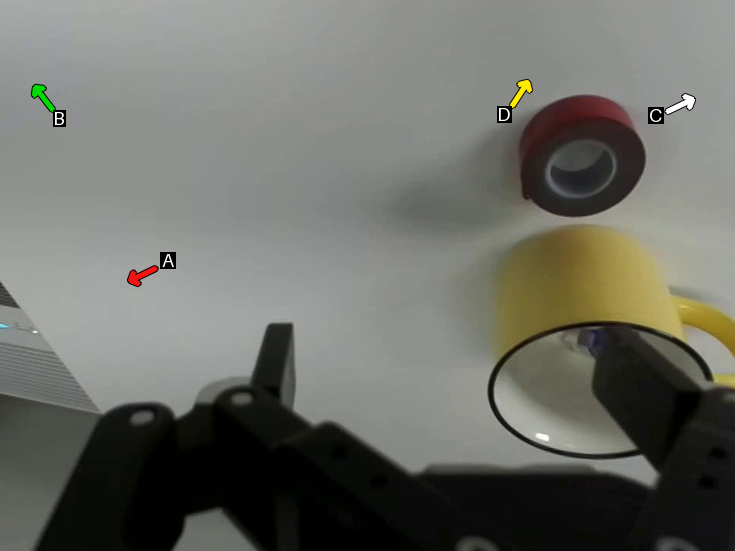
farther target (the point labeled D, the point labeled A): the point labeled A
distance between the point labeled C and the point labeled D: 3 in
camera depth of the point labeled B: 12 in
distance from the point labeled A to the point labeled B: 5 in
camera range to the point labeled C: 10 in
